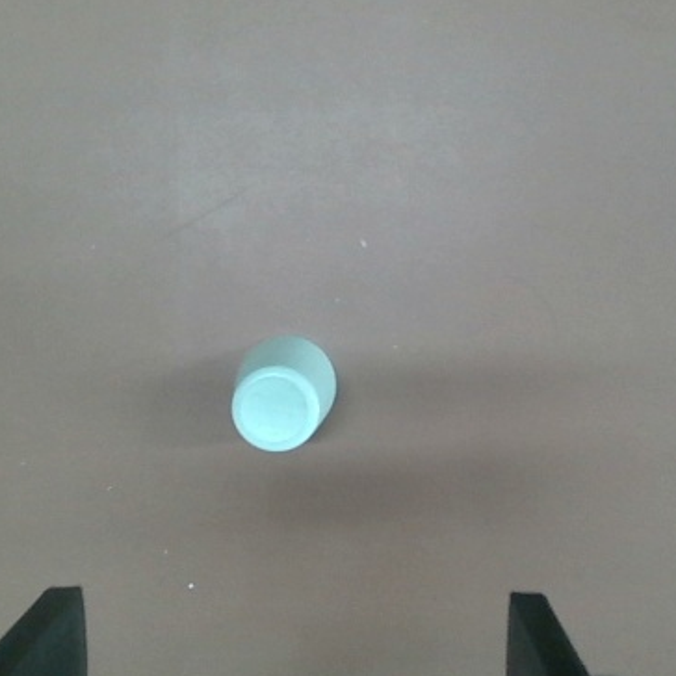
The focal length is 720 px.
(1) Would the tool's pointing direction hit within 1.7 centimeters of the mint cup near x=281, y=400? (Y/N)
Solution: N
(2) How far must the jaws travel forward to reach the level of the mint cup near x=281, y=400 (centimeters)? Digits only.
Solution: 29.8
